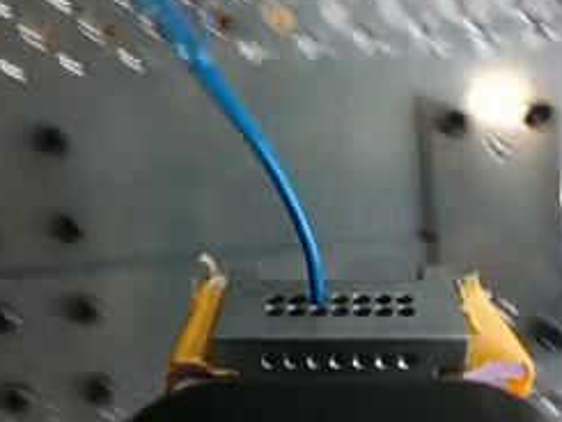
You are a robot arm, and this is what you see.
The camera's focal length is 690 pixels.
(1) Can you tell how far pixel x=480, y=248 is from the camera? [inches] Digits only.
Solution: 9.8
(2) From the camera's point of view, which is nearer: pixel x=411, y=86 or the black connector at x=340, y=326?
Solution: black connector at x=340, y=326
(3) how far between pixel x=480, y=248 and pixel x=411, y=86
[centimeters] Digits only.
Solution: 6.5
